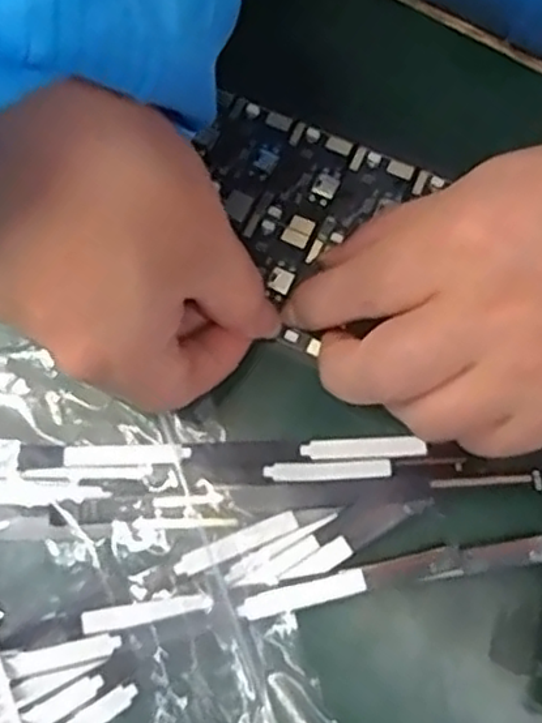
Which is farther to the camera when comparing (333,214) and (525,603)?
(333,214)

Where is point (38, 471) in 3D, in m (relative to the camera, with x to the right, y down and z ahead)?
(-0.069, 0.033, 0.250)

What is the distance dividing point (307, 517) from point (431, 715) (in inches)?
2.59

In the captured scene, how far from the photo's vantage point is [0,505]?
24.8 cm

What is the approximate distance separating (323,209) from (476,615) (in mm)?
135

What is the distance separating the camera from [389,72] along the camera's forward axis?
0.329 meters

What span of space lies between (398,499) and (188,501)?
2.44 inches

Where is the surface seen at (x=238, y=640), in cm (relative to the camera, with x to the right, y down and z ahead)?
(-0.9, 7.9, 23.7)

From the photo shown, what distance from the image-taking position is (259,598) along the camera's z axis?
0.788ft

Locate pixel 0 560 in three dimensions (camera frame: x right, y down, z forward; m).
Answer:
(-0.078, 0.058, 0.245)

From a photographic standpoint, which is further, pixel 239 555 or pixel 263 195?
pixel 263 195

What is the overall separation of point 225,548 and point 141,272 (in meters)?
0.092

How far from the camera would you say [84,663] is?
242mm

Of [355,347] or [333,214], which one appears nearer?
[355,347]

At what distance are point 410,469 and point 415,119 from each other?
166 mm

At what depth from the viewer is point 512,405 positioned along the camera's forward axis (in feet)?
0.716

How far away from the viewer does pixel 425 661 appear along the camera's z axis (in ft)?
0.788

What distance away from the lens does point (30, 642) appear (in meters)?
0.242

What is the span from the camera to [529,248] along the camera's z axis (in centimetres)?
20.5

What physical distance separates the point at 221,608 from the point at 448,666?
6.8 centimetres

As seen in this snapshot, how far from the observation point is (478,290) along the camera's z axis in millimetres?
210
